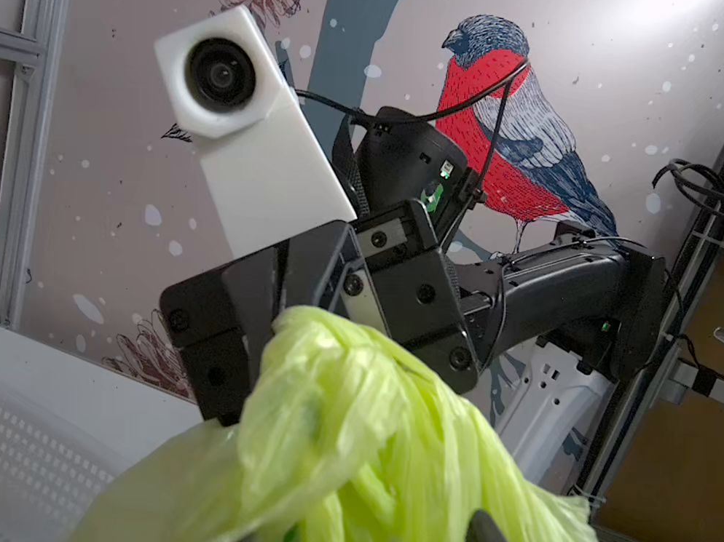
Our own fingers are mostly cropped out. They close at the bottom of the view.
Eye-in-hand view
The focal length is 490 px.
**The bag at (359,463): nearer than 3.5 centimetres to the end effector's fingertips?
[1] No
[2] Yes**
2

